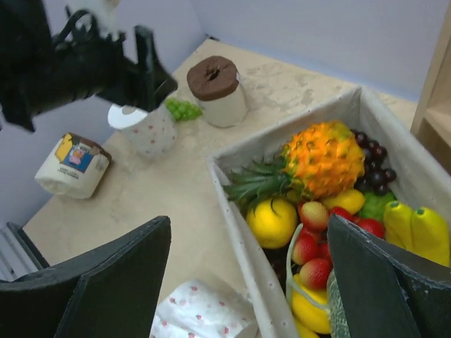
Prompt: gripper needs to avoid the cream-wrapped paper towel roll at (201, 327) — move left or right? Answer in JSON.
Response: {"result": "right"}

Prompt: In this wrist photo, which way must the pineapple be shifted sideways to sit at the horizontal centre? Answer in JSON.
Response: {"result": "left"}

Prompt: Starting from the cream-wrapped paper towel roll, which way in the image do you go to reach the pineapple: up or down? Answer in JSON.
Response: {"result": "up"}

